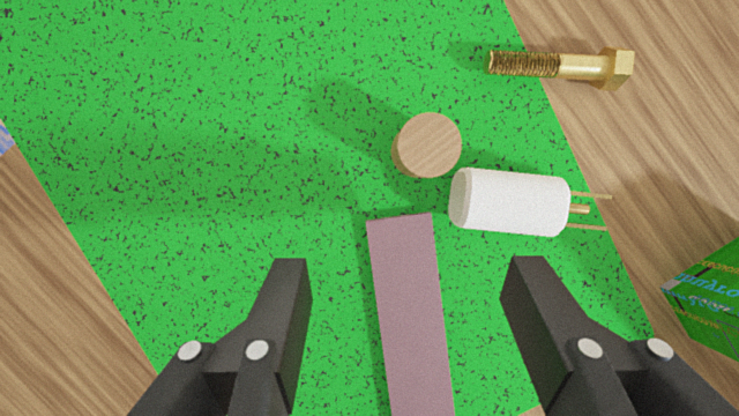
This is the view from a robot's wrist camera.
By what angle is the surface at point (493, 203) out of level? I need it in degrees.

0°.

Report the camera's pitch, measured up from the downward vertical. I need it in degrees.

5°.

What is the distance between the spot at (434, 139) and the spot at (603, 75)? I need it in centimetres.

8.1 cm.

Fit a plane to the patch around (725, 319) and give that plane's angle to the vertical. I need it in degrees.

0°.

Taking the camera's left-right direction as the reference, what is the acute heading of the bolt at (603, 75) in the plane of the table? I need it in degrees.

3°.

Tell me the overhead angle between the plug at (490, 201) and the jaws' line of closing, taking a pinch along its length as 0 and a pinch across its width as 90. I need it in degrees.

7°.

